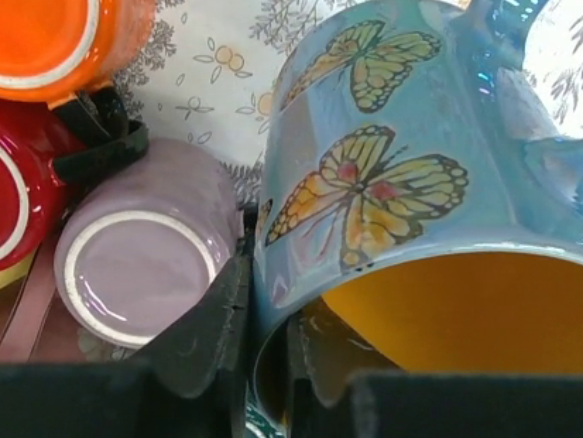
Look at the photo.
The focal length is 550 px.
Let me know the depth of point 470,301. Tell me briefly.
Estimated at 6.2 inches.
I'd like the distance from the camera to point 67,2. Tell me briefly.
Roughly 8.1 inches from the viewpoint.
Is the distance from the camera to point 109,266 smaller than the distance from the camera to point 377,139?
no
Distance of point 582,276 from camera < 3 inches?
no
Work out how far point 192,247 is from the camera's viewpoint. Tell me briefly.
Roughly 9.8 inches from the viewpoint.
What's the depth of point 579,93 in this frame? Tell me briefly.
Approximately 12.8 inches.
